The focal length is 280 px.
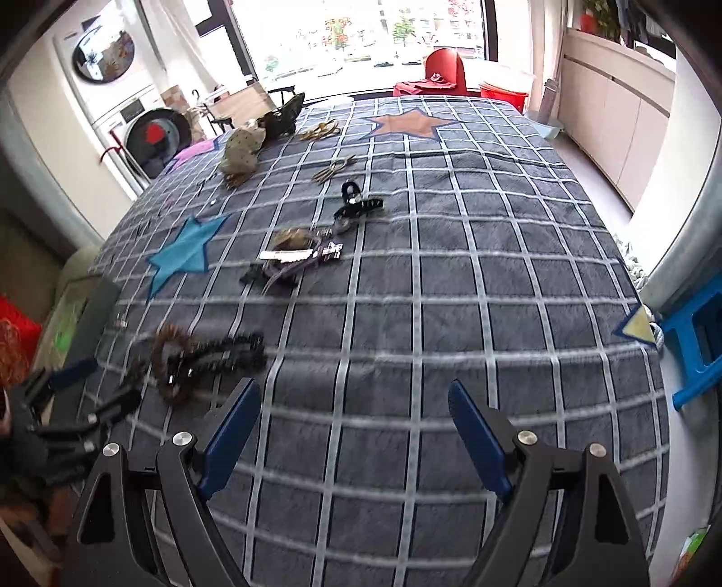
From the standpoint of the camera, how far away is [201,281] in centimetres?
22.7

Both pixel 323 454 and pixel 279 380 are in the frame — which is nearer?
pixel 323 454

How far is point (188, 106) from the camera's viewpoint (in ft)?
4.412

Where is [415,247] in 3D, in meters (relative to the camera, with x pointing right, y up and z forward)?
(0.046, 0.045, 0.198)

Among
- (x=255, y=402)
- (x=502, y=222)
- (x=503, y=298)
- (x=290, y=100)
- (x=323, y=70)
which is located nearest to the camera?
(x=255, y=402)

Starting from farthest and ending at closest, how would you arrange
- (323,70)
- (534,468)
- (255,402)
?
1. (323,70)
2. (255,402)
3. (534,468)

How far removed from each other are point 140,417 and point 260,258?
0.558ft

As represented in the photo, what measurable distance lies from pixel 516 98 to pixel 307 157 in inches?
65.32

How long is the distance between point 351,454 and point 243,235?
216mm

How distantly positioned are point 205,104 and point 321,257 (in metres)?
1.724

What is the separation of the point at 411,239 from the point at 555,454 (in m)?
0.173

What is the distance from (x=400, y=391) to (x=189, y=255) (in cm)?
25.0

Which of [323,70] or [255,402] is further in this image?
[323,70]

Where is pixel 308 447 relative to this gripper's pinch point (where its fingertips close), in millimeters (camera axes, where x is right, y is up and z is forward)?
(-25, -40, 9)

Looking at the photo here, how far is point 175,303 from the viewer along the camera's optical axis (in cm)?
22.0

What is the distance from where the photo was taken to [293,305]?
19.1 cm

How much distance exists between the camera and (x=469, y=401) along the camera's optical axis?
0.092 meters

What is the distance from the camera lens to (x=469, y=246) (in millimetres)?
190

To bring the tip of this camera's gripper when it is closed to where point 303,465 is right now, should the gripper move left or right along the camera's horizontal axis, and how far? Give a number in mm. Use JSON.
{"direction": "left", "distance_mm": 28}

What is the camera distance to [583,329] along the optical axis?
137mm

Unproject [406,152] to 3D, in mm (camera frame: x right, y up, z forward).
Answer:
(60, 177, 275)

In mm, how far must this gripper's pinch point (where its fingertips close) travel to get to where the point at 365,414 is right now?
26

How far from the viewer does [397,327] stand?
167 mm

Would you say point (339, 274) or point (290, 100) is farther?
point (290, 100)

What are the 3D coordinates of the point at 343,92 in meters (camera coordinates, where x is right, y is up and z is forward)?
(-0.069, 1.602, 1.600)

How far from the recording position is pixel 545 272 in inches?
6.51

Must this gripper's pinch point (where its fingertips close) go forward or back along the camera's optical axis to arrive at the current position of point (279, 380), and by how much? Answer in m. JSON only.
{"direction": "forward", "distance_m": 0.034}
